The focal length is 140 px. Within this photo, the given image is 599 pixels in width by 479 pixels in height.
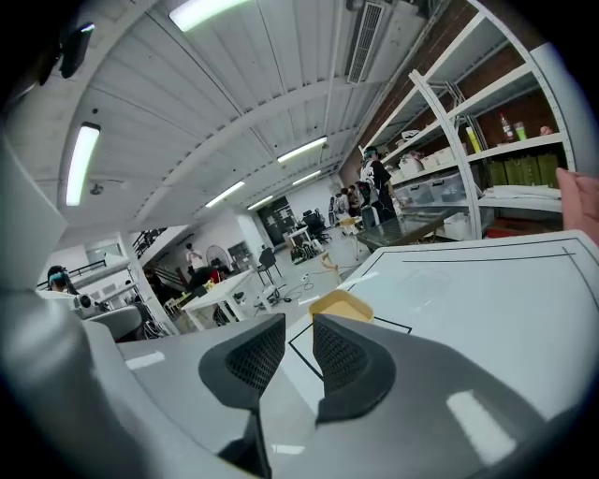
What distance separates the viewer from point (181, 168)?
1894mm

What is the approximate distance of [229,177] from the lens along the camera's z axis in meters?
3.367

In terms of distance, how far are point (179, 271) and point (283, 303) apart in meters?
5.518

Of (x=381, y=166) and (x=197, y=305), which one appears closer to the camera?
(x=197, y=305)

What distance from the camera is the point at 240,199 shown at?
5173 mm

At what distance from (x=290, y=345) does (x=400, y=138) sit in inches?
133.88

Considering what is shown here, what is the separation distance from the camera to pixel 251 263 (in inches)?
203.55

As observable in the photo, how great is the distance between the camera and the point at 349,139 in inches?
158.59

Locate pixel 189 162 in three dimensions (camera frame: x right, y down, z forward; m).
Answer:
(-1.915, -1.408, 1.868)

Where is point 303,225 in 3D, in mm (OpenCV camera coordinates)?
(102, -640, 4989)

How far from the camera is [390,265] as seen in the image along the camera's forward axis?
461 millimetres

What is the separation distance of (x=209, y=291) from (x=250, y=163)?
3.142 m

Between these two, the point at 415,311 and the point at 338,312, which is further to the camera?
the point at 338,312

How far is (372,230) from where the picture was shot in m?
1.466

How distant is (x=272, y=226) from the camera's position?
5.239 metres

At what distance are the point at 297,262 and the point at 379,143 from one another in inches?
133.60

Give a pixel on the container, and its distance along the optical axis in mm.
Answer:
(342, 306), 383 mm

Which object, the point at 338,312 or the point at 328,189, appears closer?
the point at 338,312
